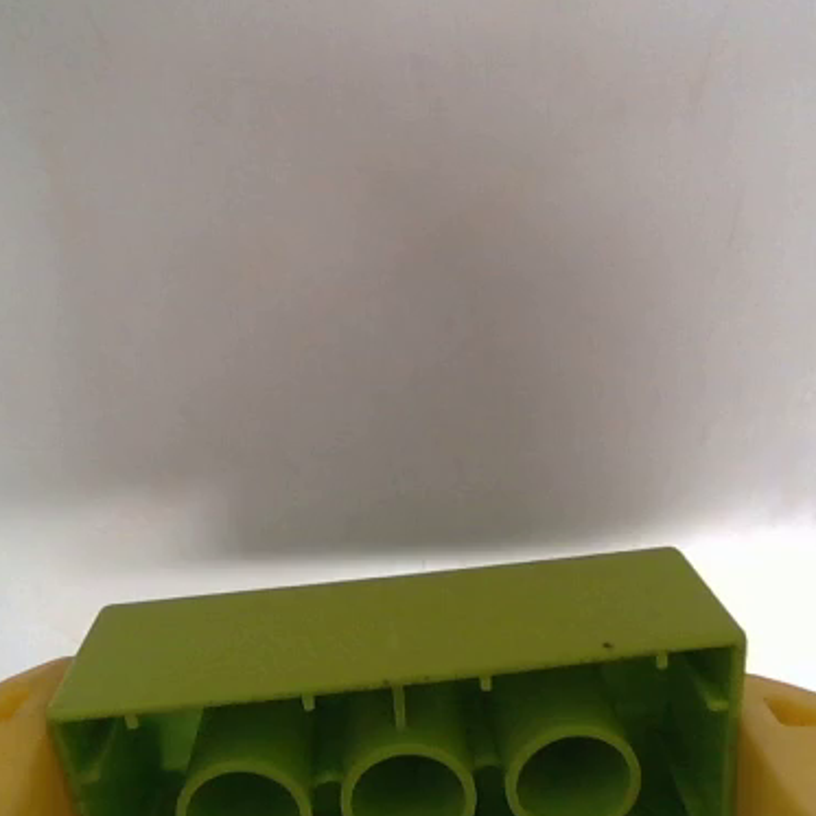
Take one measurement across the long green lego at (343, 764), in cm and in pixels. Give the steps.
Physical size ≈ 6.2 cm
Opposite edges: (72, 792), (736, 725)
Size in pixels = √((736 - 72)² + (792 - 725)²) = 667 px
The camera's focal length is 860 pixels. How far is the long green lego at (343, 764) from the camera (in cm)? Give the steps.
Depth = focal length · physical size / size in pixels = 860 · 6.2 / 667 = 8.0 cm
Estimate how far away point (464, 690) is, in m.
0.086
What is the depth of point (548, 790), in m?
0.083
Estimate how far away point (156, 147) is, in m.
0.118
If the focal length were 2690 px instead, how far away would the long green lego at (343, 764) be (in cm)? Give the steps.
Depth = focal length · physical size / size in pixels = 2690 · 6.2 / 667 = 25.0 cm
